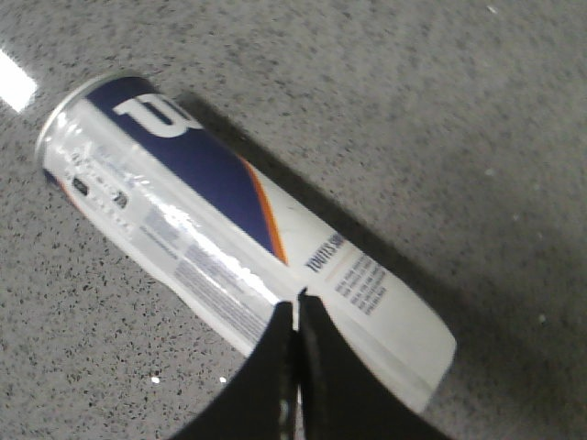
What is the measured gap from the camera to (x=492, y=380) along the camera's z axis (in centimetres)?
24.2

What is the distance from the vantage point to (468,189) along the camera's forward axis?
0.829ft

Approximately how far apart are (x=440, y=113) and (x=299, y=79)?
0.278 feet

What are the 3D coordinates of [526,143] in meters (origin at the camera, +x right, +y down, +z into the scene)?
(0.130, -0.036, 0.250)

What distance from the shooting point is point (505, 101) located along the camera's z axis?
0.254 meters

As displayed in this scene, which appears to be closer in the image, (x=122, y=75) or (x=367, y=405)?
(x=367, y=405)

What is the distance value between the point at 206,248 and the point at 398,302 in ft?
0.285

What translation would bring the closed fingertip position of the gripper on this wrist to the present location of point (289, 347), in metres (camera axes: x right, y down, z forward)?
(-0.003, -0.005, -0.027)

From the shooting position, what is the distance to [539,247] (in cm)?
24.5

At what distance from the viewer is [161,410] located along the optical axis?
0.267m

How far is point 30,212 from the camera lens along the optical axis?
291 mm

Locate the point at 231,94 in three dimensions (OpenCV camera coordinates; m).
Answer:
(-0.036, -0.070, 0.277)

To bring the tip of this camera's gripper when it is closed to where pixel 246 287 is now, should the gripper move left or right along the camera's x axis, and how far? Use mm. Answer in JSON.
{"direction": "left", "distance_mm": 22}

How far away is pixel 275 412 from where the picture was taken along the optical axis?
68mm

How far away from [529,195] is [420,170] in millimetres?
59

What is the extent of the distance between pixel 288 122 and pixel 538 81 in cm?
14.1

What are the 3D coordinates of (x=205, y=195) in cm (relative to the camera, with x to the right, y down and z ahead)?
(-3.8, -0.6, 20.1)

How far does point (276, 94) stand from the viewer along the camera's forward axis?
27.3cm

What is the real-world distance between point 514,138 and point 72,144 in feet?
0.751

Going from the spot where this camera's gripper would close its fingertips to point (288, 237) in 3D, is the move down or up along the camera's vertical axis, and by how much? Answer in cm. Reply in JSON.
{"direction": "up", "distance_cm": 2.0}

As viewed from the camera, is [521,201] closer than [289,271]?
No

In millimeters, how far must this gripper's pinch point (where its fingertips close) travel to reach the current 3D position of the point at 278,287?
72

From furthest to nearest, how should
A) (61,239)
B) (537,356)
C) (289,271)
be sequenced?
(61,239) → (537,356) → (289,271)

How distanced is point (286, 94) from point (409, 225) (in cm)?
10.6

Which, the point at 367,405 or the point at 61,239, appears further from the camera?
the point at 61,239

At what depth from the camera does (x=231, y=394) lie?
0.241ft

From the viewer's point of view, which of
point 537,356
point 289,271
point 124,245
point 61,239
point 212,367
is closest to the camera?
point 289,271
